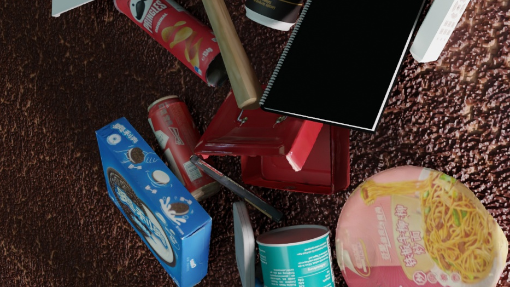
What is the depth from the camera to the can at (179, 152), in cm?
80.3
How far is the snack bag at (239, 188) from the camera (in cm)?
71.6
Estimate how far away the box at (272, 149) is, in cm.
67.1
